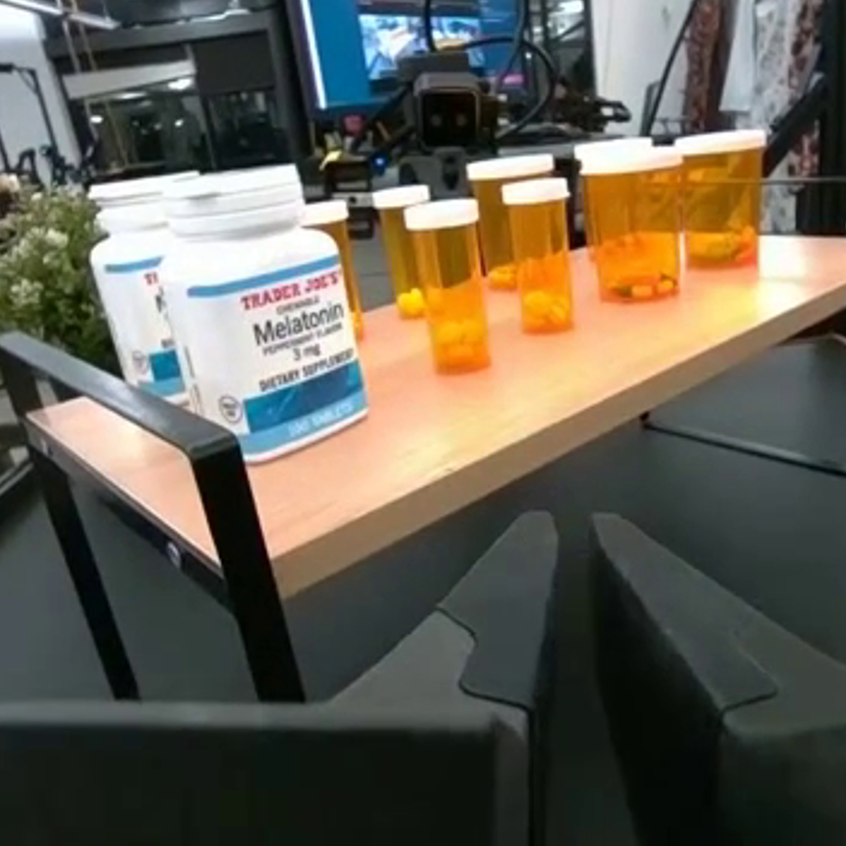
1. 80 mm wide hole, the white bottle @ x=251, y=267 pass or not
yes
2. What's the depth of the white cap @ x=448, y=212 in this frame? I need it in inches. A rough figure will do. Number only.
11
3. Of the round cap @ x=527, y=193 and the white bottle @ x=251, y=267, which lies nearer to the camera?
white bottle
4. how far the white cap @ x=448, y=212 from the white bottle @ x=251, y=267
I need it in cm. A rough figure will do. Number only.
8
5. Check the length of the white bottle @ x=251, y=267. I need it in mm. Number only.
82
